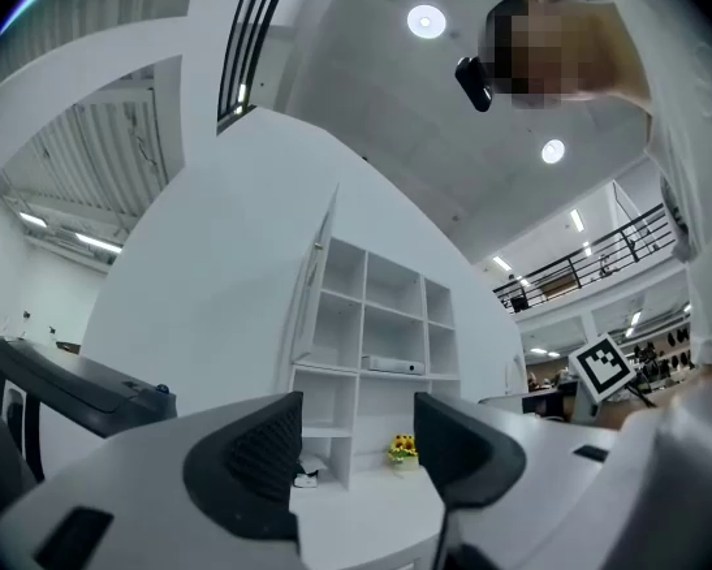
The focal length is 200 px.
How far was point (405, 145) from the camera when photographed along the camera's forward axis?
13.280ft

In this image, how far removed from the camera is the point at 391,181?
4.852 metres

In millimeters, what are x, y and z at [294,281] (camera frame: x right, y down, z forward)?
(-344, -21, 1084)

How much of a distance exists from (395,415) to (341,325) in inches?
24.89

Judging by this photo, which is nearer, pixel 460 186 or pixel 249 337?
pixel 249 337

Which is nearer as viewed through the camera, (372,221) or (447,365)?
(447,365)

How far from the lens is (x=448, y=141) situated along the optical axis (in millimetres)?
3753

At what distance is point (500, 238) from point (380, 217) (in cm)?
559.1

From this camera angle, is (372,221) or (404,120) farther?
(404,120)

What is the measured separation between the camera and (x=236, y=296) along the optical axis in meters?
0.900

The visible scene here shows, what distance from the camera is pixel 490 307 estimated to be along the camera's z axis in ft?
6.844

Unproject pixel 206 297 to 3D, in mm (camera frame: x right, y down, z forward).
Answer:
(-728, 50, 826)

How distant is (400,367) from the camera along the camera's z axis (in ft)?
2.852

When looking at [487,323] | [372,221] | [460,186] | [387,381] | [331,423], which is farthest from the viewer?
[460,186]

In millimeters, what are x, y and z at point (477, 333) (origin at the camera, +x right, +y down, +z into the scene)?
(1210, 474, 1745)

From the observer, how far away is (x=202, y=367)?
0.698 m

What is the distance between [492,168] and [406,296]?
16.468 ft

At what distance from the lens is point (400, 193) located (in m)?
2.089

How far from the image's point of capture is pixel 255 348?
848 millimetres

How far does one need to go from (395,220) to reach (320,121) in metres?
3.849

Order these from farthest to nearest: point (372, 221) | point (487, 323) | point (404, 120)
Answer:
point (404, 120)
point (487, 323)
point (372, 221)

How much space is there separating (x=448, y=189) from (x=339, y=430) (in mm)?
5731

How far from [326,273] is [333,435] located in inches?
33.34
